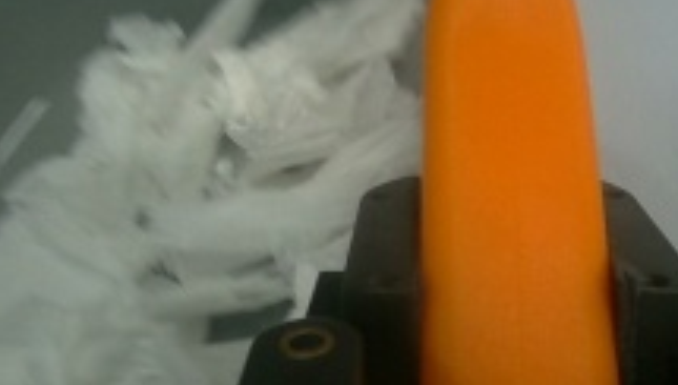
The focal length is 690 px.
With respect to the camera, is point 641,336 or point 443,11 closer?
point 641,336

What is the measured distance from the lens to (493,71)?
95mm

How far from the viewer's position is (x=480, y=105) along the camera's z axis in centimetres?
9.3

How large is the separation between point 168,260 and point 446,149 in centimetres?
9.7

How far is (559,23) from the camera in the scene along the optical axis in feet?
0.329

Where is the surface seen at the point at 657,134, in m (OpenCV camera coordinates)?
(0.083, -0.015, 0.169)

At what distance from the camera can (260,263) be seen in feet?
0.544

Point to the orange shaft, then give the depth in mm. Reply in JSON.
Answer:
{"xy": [512, 209], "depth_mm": 85}

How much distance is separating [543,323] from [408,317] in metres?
0.016

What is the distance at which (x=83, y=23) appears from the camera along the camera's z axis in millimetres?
210

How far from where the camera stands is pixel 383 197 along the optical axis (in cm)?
10.5

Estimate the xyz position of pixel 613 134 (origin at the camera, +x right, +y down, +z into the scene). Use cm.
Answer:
(7.2, -1.5, 17.2)

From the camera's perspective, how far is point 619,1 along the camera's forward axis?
0.617ft

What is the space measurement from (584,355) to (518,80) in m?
0.039

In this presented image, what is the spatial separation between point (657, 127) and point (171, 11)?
140 mm

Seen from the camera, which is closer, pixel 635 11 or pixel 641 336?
pixel 641 336

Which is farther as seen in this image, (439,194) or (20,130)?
(20,130)

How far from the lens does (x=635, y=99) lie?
175mm
